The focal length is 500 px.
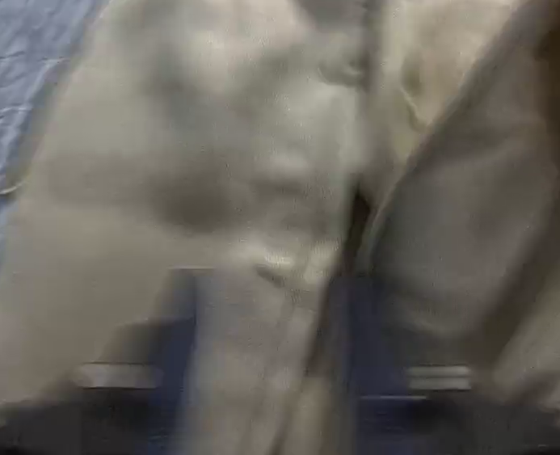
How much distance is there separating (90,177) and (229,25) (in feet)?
0.227

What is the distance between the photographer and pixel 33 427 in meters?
0.071

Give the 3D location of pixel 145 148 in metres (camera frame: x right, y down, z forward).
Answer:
(-0.043, -0.025, 0.153)

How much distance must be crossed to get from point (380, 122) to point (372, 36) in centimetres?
3.2

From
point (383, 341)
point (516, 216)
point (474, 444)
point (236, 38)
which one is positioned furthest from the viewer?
point (236, 38)

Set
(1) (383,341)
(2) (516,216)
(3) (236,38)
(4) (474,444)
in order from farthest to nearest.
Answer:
1. (3) (236,38)
2. (2) (516,216)
3. (1) (383,341)
4. (4) (474,444)

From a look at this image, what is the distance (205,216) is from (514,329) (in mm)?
92

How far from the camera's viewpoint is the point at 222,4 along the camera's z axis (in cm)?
15.9

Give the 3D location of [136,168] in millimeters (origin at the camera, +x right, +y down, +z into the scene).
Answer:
(-46, -18, 152)

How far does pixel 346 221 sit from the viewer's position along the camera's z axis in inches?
5.47

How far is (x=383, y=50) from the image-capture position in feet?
0.478

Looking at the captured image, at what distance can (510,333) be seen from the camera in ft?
0.384

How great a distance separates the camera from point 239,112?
149 mm

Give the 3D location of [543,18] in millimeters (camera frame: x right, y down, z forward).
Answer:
(77, -57, 119)

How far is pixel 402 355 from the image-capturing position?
0.290ft

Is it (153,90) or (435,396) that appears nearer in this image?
(435,396)

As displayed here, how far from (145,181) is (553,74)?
0.129 metres

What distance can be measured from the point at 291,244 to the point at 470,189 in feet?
0.168

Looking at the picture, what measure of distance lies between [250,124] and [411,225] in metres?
0.057

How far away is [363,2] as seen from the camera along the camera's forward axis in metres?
0.152

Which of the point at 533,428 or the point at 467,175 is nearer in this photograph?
the point at 533,428

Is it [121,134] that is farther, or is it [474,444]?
[121,134]

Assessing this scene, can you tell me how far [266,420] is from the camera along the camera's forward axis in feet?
0.408
